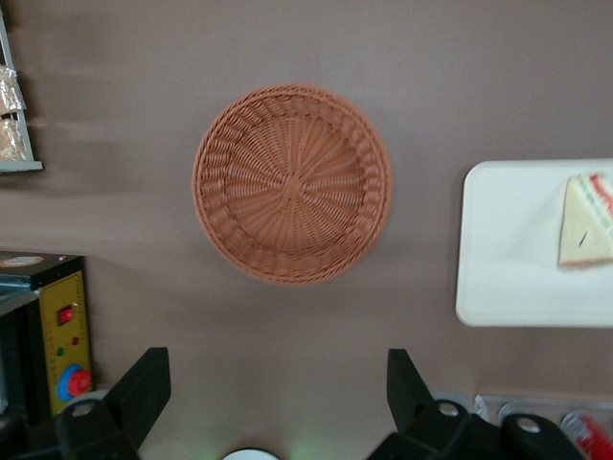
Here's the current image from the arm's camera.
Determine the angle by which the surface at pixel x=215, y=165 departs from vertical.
Roughly 37°
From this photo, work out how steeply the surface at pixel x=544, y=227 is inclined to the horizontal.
Roughly 0°
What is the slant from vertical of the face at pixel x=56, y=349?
Roughly 0°
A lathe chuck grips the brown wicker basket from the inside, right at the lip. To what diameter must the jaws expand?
Roughly 27.5 cm
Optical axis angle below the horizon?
Roughly 79°
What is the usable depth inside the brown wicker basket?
Roughly 4.8 cm
